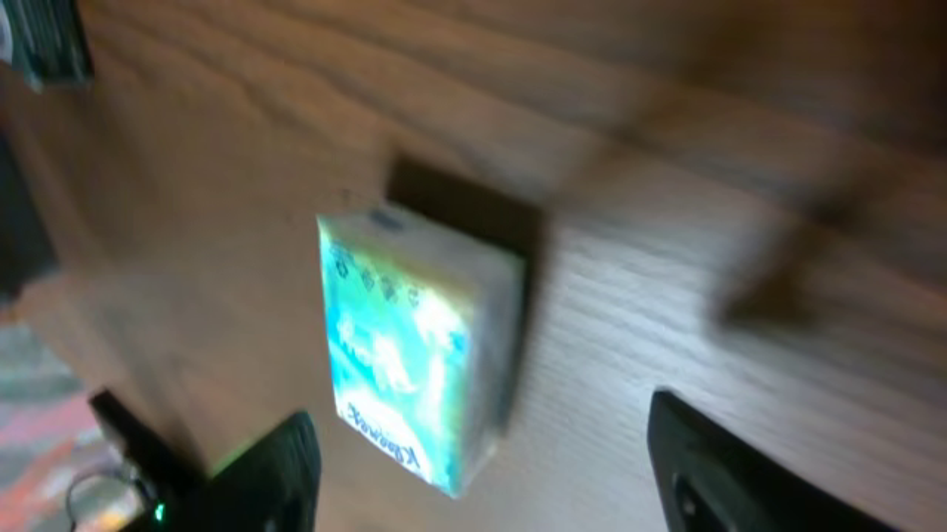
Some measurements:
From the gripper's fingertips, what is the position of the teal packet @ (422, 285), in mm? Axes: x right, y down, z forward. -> (-10, -30, 14)
